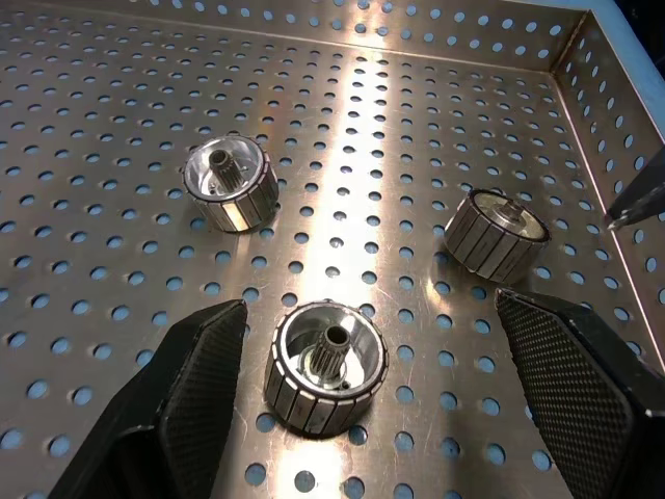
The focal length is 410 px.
Operator: Tell me how wide the metal roller at [495, 236] is. I need it in centimetres.
Robot: 3.4 centimeters
